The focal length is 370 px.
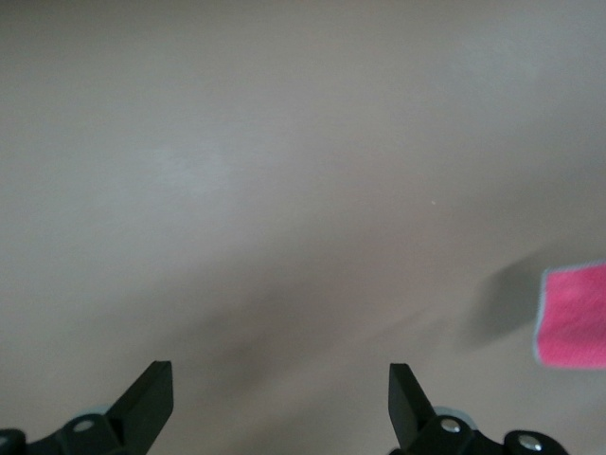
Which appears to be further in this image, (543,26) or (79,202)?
(543,26)

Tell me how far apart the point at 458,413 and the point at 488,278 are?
18.5 centimetres

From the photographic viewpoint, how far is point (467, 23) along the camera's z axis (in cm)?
46.4

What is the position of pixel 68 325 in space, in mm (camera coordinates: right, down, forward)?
(-243, 96, 373)

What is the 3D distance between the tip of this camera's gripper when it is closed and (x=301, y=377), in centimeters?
29.2

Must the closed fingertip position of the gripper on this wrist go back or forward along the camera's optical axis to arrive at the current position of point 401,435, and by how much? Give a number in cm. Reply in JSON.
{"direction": "back", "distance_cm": 3.5}

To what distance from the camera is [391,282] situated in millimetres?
456

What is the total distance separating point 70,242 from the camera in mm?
370

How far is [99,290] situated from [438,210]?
40.3cm

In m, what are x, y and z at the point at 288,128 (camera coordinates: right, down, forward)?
(-0.020, -0.117, 0.417)

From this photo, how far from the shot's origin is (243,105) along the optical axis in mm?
405

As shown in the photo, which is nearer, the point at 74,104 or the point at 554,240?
the point at 74,104

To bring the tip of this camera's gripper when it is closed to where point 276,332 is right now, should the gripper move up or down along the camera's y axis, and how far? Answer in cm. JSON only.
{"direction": "down", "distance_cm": 5.4}

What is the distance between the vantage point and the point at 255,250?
41.5 cm

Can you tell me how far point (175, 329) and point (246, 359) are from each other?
0.086 meters

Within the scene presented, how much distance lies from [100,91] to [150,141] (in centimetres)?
6.7

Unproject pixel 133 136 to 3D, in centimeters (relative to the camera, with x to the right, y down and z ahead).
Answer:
(-18.0, -9.8, 38.0)

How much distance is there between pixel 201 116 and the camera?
0.395 metres

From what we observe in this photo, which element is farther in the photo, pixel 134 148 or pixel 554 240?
pixel 554 240

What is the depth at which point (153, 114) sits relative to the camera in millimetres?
384

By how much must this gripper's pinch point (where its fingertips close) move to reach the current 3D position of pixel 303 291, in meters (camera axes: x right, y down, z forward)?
(0.007, 0.008, 0.266)

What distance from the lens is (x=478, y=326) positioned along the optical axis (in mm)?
488

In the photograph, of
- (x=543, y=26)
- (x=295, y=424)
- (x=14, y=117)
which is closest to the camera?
(x=14, y=117)

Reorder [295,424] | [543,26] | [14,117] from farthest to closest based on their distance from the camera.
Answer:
1. [543,26]
2. [295,424]
3. [14,117]

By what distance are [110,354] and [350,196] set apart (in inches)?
12.42

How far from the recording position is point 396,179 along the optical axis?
452 mm

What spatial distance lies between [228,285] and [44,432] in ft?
0.768
